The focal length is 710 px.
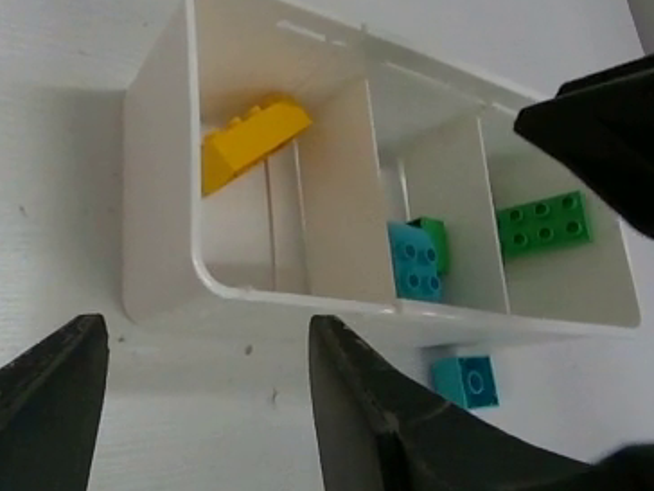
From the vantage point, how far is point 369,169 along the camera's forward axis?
1.186 feet

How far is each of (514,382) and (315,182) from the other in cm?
20.5

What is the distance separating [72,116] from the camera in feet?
1.09

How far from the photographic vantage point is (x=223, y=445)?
33.3cm

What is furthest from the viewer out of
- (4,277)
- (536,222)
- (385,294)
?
(536,222)

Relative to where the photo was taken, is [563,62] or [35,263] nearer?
[35,263]

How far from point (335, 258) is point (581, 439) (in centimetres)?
26.0

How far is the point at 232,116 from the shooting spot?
1.274 ft

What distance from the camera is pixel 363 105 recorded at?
1.236ft

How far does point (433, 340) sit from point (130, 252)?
0.18 metres

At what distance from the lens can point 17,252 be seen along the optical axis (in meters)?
0.29

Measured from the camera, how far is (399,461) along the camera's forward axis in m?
0.07

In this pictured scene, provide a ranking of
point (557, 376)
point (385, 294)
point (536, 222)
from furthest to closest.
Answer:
point (557, 376)
point (536, 222)
point (385, 294)

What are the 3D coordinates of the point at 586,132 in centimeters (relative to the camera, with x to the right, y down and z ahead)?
(10.4, -4.5, 29.6)

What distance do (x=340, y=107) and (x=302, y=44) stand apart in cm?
4.9

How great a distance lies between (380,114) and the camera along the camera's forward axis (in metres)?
0.42

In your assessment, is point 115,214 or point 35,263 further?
point 115,214

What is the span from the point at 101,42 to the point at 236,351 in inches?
6.86

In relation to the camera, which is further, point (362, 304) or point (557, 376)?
point (557, 376)

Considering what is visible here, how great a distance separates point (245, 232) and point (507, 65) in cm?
33.0

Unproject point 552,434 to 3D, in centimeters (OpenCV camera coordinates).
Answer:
(15.2, 12.9, 49.6)

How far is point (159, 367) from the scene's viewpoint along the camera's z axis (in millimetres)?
322

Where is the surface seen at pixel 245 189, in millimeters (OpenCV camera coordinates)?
(-45, -30, 383)
